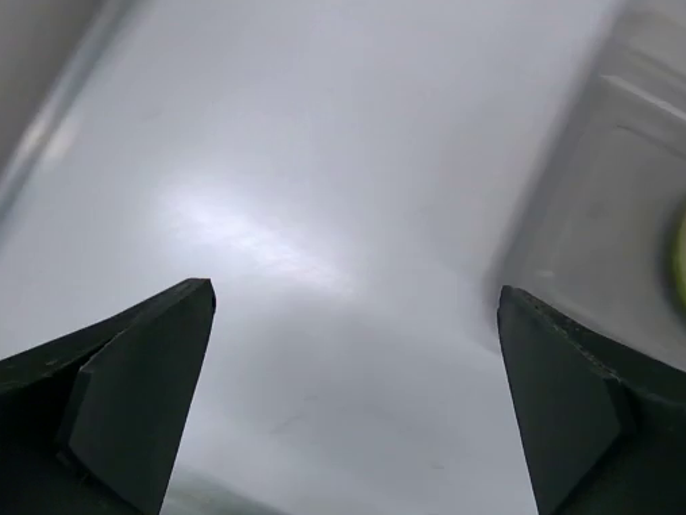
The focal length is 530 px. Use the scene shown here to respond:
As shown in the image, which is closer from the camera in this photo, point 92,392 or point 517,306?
point 92,392

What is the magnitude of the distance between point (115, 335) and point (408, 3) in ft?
1.503

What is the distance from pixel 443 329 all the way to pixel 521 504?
16.1 cm

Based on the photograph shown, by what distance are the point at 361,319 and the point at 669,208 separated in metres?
0.307

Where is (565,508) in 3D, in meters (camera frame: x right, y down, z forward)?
(0.041, 0.047, 0.097)

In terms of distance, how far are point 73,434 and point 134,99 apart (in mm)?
415

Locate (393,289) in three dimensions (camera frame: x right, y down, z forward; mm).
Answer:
(43, 27, 451)

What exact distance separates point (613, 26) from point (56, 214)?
20.87 inches

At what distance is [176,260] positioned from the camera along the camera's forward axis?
1.448ft

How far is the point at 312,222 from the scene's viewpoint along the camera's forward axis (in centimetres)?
45.1

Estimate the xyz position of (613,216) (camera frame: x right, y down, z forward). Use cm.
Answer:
(24.9, -3.7, 47.0)

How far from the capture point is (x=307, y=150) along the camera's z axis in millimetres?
456

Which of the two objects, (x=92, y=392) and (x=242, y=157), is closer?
(x=92, y=392)

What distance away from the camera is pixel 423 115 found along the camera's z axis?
0.465m

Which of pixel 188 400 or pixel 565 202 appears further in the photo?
pixel 565 202

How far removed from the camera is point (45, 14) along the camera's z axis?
43.6 cm

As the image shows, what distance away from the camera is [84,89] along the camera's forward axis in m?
0.443

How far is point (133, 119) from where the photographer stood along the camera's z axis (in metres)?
0.445

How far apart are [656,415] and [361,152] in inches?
16.15

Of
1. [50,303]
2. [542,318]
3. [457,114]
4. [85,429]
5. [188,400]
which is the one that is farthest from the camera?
[457,114]

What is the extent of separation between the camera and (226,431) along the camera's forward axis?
0.434m

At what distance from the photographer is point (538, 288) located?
460 millimetres

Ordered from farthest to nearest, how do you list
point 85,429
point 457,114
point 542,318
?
point 457,114 → point 542,318 → point 85,429
